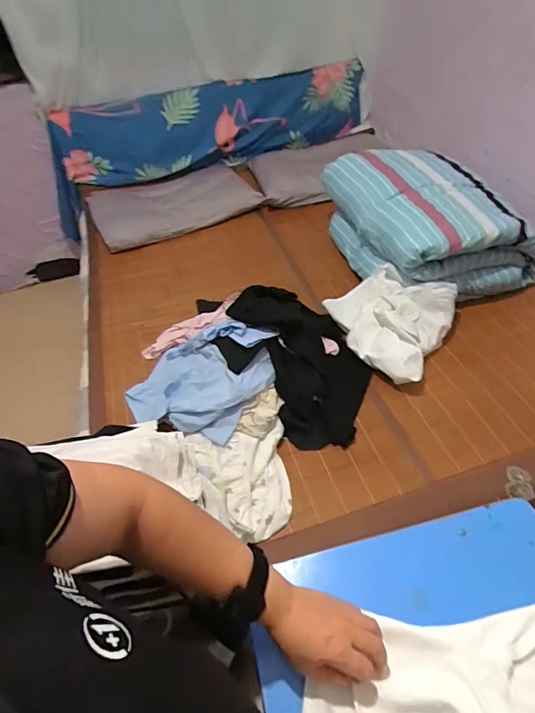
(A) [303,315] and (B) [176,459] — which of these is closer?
(B) [176,459]

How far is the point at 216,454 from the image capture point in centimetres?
100.6

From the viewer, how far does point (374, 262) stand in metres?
1.391

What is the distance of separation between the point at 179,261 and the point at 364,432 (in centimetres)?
104.4

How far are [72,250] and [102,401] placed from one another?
140.0 centimetres

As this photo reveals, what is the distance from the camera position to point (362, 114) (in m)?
2.232

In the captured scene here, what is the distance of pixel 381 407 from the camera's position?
1.132 meters

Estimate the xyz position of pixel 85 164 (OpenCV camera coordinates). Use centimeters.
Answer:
(-84.6, -89.3, 192.1)

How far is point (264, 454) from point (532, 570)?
1.952ft

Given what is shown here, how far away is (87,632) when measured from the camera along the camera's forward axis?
19.3 centimetres

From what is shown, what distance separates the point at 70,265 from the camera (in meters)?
2.399

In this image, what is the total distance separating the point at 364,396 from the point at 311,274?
1.009 m

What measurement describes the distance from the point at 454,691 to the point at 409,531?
0.544 feet

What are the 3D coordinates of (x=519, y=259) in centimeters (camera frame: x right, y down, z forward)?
(79.9, -30.9, 131.1)

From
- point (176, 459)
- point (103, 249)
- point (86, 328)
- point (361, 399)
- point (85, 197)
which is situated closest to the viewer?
point (176, 459)

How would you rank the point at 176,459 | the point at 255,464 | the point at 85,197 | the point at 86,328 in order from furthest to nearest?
the point at 85,197
the point at 86,328
the point at 255,464
the point at 176,459

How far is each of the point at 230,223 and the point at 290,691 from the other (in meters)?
1.672

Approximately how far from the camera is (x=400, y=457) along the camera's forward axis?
1028 mm

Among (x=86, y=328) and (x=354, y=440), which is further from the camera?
(x=86, y=328)

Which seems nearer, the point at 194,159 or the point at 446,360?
the point at 446,360

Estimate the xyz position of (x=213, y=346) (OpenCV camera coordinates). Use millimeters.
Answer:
(-142, -26, 1095)

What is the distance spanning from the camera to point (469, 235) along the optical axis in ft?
3.775

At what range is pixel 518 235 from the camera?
1.174 m
